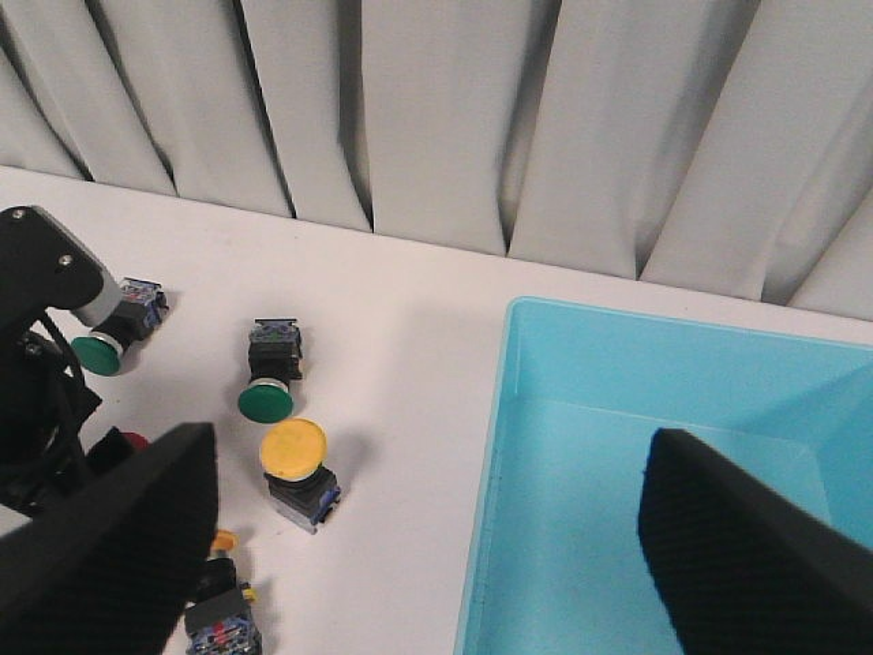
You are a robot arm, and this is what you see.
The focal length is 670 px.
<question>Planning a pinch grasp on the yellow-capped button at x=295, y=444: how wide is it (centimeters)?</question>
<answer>3.7 centimeters</answer>
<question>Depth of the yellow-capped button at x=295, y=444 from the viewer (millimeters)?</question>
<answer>392 millimeters</answer>
